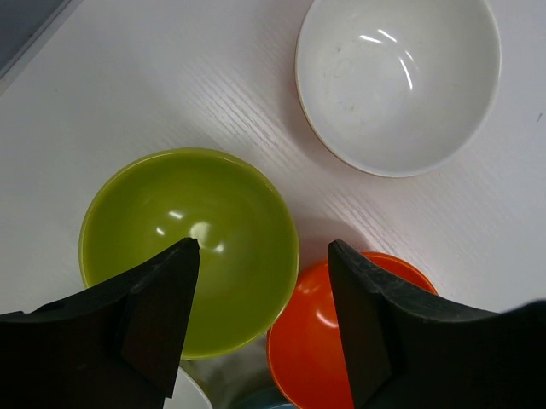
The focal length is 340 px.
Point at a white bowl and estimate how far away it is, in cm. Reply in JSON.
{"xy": [397, 76], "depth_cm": 22.2}
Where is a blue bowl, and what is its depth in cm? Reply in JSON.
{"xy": [268, 395], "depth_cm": 23.0}
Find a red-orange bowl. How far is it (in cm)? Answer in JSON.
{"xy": [305, 360], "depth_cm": 22.3}
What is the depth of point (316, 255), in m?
0.247
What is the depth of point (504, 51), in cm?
23.6
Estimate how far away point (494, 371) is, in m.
0.042
